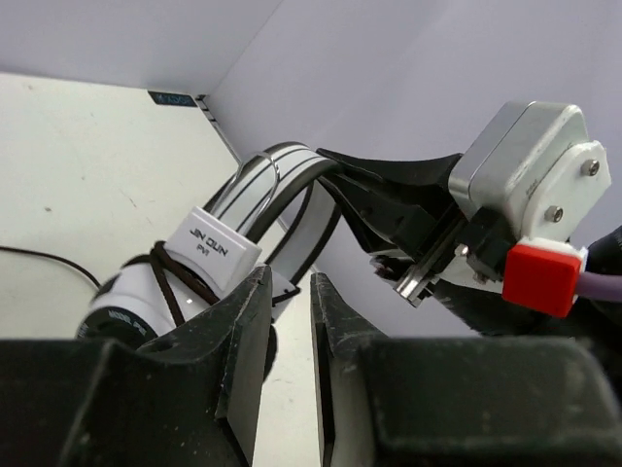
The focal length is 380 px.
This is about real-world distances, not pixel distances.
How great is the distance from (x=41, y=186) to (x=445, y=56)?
0.623 meters

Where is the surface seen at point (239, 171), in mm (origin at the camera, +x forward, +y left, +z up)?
(211, 35, 36)

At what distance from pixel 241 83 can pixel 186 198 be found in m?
0.329

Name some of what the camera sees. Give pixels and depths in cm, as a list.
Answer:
- headband [282,180]: 20.6 cm
- white slider block [212,245]: 19.7 cm

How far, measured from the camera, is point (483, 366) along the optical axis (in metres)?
0.033

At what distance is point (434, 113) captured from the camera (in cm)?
65.0

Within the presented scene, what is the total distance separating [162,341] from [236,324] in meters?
0.018

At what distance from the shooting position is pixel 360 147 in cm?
72.3

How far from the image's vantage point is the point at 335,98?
72.3 centimetres

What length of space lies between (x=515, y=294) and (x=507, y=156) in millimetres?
44

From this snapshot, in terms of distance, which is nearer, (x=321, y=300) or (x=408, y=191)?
(x=321, y=300)

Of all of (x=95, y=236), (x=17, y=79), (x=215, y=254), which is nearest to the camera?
(x=215, y=254)

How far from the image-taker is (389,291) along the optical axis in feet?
2.492

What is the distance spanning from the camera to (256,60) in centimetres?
78.1

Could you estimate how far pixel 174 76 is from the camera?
727 mm

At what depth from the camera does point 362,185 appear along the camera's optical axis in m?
0.230

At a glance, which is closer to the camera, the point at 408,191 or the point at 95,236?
the point at 408,191

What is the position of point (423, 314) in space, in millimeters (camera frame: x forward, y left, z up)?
(740, -232, -150)
